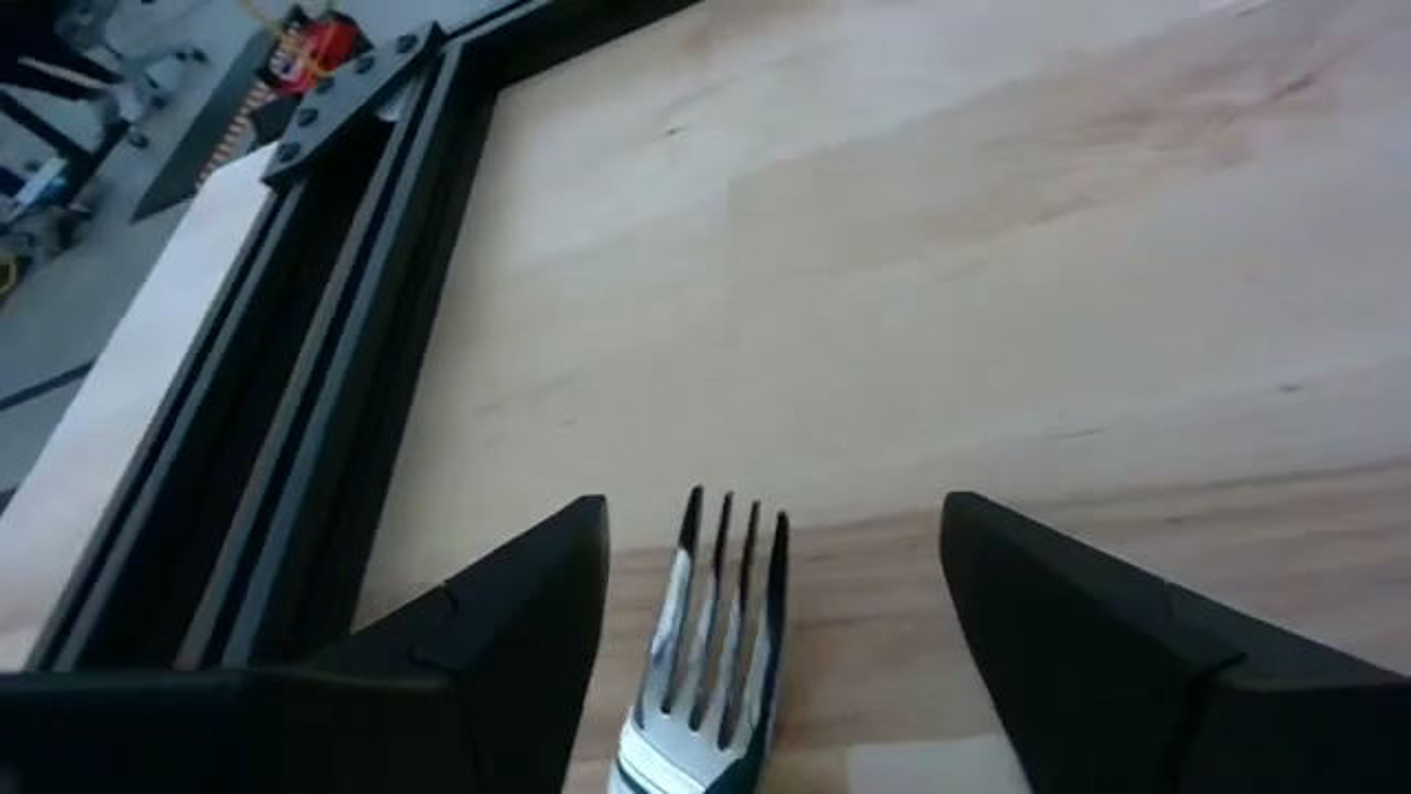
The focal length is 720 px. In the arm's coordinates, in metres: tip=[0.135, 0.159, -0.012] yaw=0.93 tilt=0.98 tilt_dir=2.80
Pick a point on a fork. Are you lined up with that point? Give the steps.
Fork: at (711, 660)
Going straight down, the gripper lands at: (797, 548)
Gap right in the image ≈ -0.015 m
Gap up in the image ≈ -0.016 m
Image right, in the arm's axes = (cos(yaw), sin(yaw)) = (cos(0.93), sin(0.93)) = (0.598, 0.802)
Image up, in the arm's axes = (-sin(yaw), cos(yaw)) = (-0.802, 0.598)
Move = gap right · image right + gap up · image up = -0.015 · (0.598, 0.802) + (-0.016) · (-0.802, 0.598) = (0.004, -0.022) m
Goal = tip + move = (0.135, 0.159) + (0.004, -0.022) = (0.139, 0.137) m
Length of the move = √(0.004² + (-0.022)²) = 0.022 m
Lined up (within 0.02 m)? 0.022 ≥ 0.02, so no
